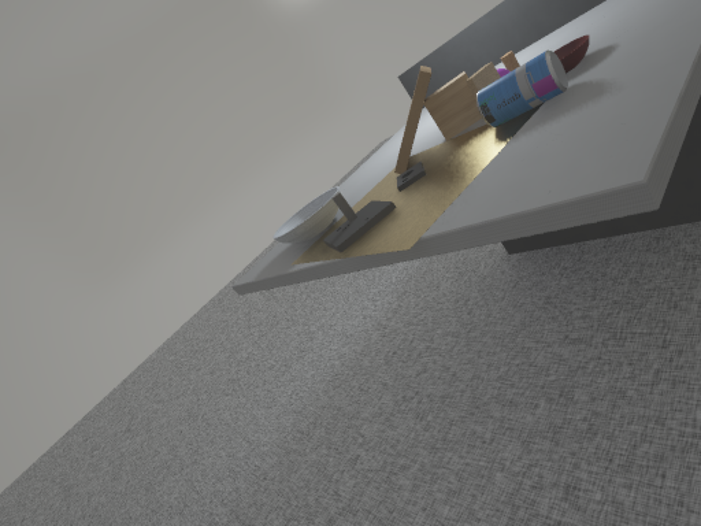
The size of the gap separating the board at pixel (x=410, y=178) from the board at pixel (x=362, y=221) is 1.6 in.
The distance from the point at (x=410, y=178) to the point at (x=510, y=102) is 7.9 in.
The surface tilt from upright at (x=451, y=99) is 0°.
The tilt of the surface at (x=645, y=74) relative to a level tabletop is 0°.
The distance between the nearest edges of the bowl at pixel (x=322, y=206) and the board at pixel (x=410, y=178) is 5.0 in.
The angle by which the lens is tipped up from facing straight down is 73°.
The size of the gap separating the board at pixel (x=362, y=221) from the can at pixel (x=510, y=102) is 7.9 in.
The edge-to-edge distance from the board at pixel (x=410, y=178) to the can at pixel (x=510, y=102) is 5.0 in.
